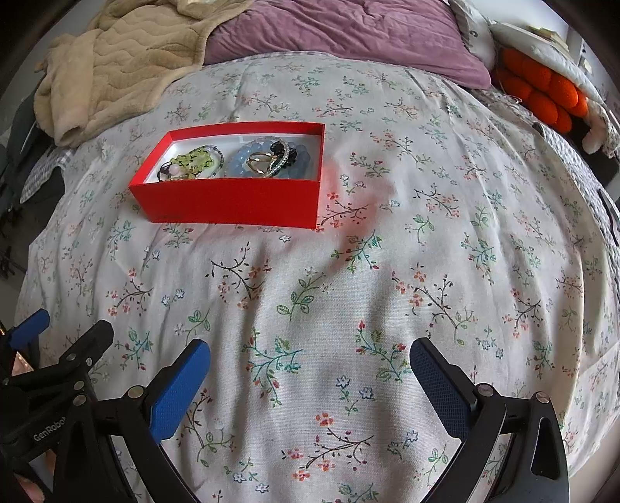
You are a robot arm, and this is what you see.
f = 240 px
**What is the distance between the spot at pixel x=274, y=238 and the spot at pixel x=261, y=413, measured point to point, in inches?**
roughly 5.4 inches

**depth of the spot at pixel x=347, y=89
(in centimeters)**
roughly 30.2 centimeters

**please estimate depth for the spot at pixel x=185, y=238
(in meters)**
roughly 0.200 meters

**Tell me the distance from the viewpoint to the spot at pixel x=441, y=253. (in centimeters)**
roughly 19.0 centimeters

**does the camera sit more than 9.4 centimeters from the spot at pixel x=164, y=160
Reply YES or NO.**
YES

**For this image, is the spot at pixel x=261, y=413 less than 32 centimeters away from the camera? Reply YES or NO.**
YES

